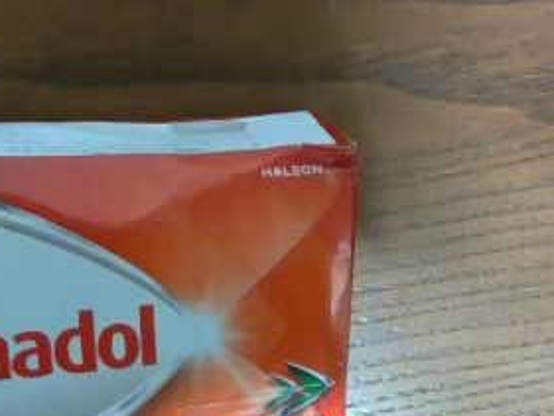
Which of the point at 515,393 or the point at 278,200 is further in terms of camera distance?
the point at 515,393

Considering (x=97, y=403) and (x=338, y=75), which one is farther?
(x=338, y=75)

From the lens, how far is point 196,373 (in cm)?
9.1

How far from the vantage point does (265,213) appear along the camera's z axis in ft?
0.301

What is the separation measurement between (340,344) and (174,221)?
32 millimetres

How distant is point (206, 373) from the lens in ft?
0.301

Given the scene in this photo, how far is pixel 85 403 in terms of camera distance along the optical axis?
0.286ft

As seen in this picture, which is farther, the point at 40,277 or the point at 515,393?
the point at 515,393

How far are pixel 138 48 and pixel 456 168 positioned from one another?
0.218 feet

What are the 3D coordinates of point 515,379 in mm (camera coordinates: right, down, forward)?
(52, 38, 146)

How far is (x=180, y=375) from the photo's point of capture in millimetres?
91

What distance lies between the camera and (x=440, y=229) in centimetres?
13.5

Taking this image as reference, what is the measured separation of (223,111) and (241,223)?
0.036 metres

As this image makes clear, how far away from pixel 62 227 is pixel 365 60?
6.8 cm

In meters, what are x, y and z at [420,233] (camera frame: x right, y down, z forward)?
(0.029, 0.005, 0.134)

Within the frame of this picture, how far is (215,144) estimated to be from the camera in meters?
0.098

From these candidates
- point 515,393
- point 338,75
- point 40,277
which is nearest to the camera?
point 40,277

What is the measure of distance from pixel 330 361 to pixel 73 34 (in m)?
0.071

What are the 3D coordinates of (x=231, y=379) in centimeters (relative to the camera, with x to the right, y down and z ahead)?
(-0.7, 2.5, 9.3)

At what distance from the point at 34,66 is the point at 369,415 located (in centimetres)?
9.9

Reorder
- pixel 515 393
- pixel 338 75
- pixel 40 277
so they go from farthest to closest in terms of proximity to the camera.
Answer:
pixel 515 393 > pixel 338 75 > pixel 40 277

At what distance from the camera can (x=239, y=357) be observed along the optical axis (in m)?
0.093

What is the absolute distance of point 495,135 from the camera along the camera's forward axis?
5.25 inches
